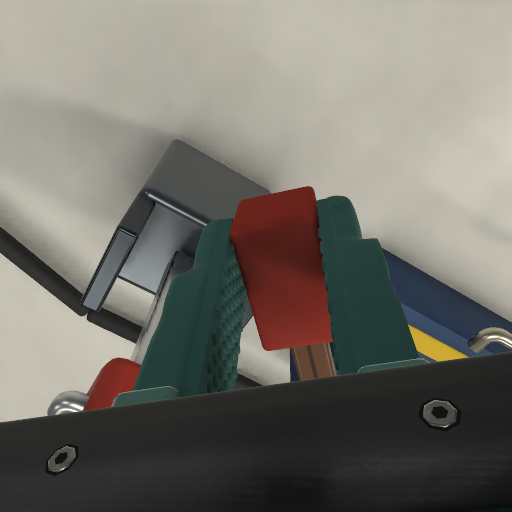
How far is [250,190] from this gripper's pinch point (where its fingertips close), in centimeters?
28.3

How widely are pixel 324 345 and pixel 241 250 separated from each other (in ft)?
0.192

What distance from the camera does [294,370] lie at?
506 millimetres

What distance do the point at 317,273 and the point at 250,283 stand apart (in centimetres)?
2.0

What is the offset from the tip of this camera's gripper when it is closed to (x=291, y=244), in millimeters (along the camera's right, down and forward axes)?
(2, 4, -16)

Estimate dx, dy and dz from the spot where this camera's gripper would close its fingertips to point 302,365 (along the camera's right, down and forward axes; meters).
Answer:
(0.010, 0.049, 0.027)

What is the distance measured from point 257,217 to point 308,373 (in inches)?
2.86

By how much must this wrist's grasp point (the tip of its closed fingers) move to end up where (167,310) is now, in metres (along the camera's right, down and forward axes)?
(-0.029, 0.020, -0.039)

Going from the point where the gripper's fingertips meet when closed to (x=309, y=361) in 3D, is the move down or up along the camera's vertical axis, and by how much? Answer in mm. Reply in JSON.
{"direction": "down", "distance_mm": 47}

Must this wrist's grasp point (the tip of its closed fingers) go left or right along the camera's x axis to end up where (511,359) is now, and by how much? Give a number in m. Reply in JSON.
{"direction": "right", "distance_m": 0.025}

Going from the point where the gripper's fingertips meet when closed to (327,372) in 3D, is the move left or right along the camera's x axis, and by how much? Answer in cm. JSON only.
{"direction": "right", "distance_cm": 1.9}

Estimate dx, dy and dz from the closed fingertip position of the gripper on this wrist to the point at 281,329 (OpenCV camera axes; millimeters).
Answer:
(0, 30, -3)

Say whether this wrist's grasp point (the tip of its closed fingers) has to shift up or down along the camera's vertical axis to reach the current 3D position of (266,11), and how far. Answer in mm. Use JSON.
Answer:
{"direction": "up", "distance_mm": 191}

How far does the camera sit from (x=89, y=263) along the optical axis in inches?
20.43

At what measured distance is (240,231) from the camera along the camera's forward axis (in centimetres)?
13.6

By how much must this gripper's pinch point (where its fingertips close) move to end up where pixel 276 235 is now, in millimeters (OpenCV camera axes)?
(-2, 1, -17)

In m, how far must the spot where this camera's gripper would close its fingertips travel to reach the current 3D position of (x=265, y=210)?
0.012

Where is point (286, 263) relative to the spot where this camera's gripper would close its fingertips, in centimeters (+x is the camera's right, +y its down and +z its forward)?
(0.1, 0.9, -1.4)

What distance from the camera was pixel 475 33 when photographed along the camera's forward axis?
380 millimetres

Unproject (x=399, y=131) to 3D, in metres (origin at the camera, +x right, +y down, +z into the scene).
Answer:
(0.130, -0.113, 0.425)
